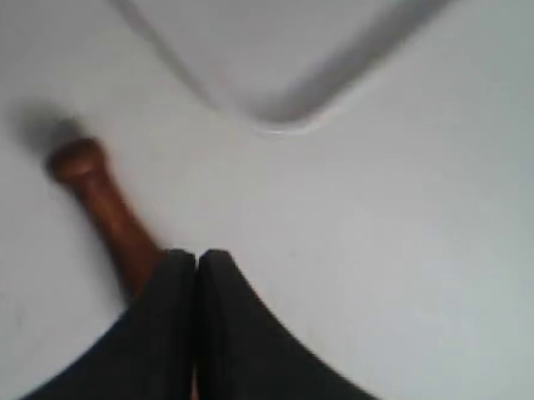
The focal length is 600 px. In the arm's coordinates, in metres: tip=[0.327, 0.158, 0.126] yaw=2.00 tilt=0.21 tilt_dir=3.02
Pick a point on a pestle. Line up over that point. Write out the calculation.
Pestle: pixel (102, 204)
Spot straight below the gripper: (152, 182)
Error right in the image ≈ -0.020 m
Error up in the image ≈ -0.007 m
Image right, in the arm's axes = (cos(yaw), sin(yaw)) = (cos(2.00), sin(2.00)) = (-0.416, 0.909)
Image up, in the arm's axes = (-sin(yaw), cos(yaw)) = (-0.909, -0.416)
Move = error right · image right + error up · image up = -0.020 · (-0.416, 0.909) + (-0.007) · (-0.909, -0.416) = (0.015, -0.015) m
New position = tip + move = (0.327, 0.158) + (0.015, -0.015) = (0.342, 0.143) m
Length of the move = √(0.015² + (-0.015)²) = 0.021 m
Already lined up (within 0.02 m)? 0.021 ≥ 0.02, so no
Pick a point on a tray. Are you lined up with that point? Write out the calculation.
Tray: pixel (287, 114)
Spot straight below the gripper: (152, 182)
Error right in the image ≈ 0.056 m
Error up in the image ≈ 0.028 m
Image right, in the arm's axes = (cos(yaw), sin(yaw)) = (cos(2.00), sin(2.00)) = (-0.416, 0.909)
Image up, in the arm's axes = (-sin(yaw), cos(yaw)) = (-0.909, -0.416)
Move = error right · image right + error up · image up = 0.056 · (-0.416, 0.909) + 0.028 · (-0.909, -0.416) = (-0.049, 0.039) m
New position = tip + move = (0.327, 0.158) + (-0.049, 0.039) = (0.278, 0.197) m
Length of the move = √((-0.049)² + 0.039²) = 0.063 m
Lined up (within 0.02 m)? 0.063 ≥ 0.02, so no
